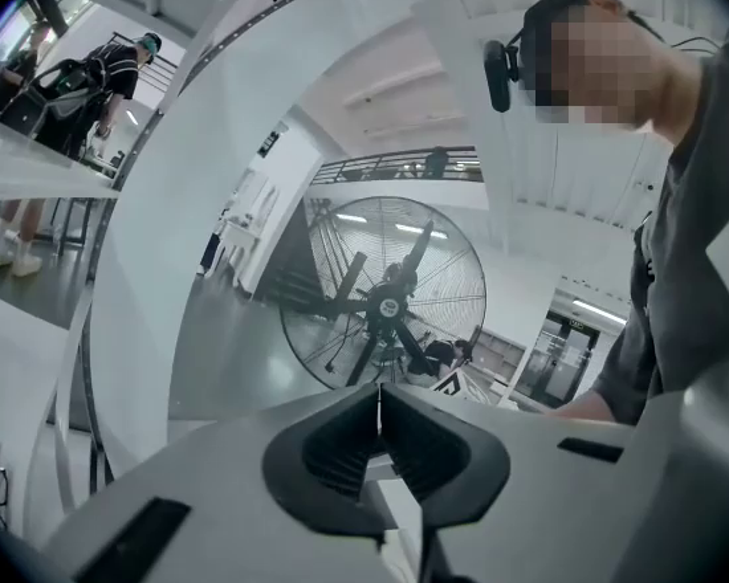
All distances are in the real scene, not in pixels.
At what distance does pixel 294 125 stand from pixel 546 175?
5990 mm

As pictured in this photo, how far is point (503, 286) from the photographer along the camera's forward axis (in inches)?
112.17

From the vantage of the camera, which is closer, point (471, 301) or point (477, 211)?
point (471, 301)

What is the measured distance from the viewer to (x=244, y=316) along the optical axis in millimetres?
2251

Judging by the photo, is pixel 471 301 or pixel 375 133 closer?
pixel 471 301

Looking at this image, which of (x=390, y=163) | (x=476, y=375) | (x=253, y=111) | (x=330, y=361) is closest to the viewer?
(x=253, y=111)

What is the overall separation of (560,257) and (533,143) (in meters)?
2.12

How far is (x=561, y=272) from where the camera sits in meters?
2.37

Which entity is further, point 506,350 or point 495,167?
point 506,350

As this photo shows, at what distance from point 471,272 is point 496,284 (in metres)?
2.83

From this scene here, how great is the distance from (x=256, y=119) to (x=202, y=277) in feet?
8.57

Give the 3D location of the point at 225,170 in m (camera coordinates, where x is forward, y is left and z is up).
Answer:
(0.344, 0.304, 0.258)

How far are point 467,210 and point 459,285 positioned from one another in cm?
240.4

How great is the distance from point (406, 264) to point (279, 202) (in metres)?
2.51

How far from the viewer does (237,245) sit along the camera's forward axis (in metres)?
2.36

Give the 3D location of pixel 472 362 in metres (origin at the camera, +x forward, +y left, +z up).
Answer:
(2.843, -1.697, -1.144)

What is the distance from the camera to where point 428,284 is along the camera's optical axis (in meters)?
0.71

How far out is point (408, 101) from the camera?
355.7cm

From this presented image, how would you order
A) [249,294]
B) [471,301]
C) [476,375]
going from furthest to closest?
[476,375] > [249,294] > [471,301]

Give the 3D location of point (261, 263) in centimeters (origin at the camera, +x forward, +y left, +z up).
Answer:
(231.9, 127.0, 34.3)

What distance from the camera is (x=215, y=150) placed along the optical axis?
305 mm

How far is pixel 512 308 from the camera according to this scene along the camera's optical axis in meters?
2.70

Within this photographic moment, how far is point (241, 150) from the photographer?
34.7 cm
